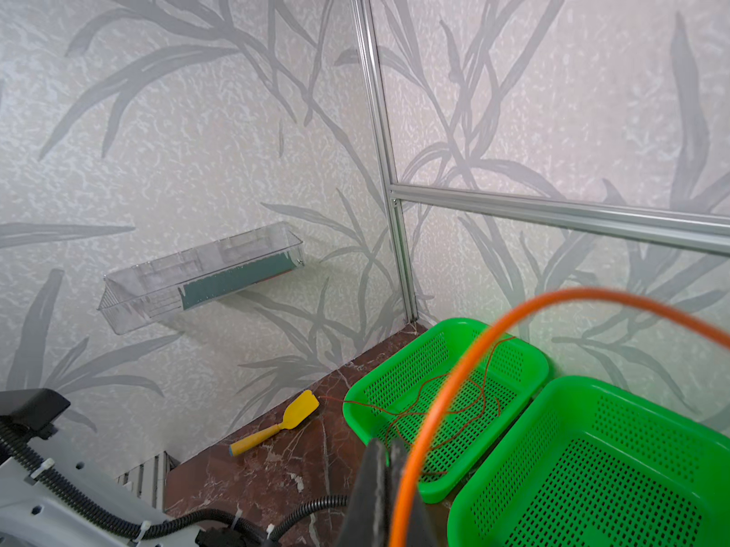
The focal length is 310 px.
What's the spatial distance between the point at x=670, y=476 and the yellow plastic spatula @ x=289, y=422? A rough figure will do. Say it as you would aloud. twenty-eight inches
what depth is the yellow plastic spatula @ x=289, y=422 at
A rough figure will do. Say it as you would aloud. twenty-eight inches
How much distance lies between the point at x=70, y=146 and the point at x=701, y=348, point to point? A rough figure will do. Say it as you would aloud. forty inches
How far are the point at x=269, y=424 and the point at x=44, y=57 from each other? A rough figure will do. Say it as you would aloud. twenty-nine inches
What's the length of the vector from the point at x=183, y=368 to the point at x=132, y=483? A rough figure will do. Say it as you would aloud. ten inches
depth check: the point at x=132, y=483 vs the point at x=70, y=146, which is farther the point at x=132, y=483
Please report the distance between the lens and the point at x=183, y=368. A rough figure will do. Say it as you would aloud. twenty-nine inches
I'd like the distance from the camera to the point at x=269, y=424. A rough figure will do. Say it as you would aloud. twenty-nine inches
